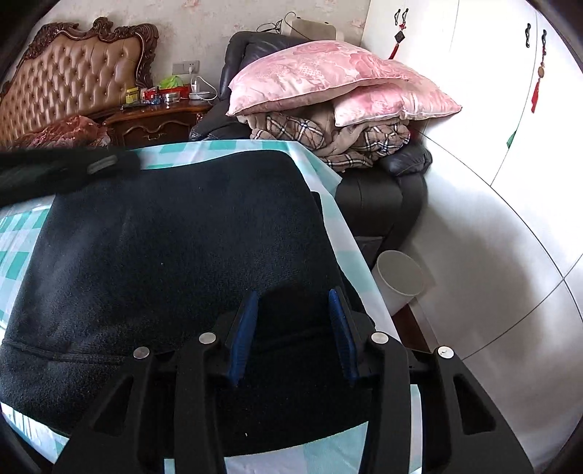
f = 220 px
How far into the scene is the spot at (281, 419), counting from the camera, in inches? Its depth is about 3.0 in.
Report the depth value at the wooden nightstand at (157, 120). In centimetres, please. It's 81.6 cm away.
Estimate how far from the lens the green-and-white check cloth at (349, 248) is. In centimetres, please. Roughly 25.6 cm.
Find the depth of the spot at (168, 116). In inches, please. 32.5 in, roughly.
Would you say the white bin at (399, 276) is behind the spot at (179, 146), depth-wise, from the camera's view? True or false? True.
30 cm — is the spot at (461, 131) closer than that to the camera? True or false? False.
